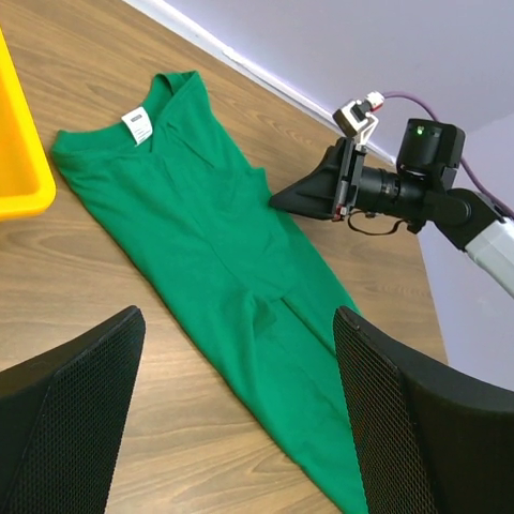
approach-axis distance from the fingertips to the green cloth located at [180, 198]	25cm.
the small white neck tag located at [137, 120] left/right from fingers	11cm to the left.
remaining stroke from the jaw tips to the small white neck tag located at [137, 120]	30cm.
gripper lateral delta to the green cloth located at [180, 198]	7cm to the left.
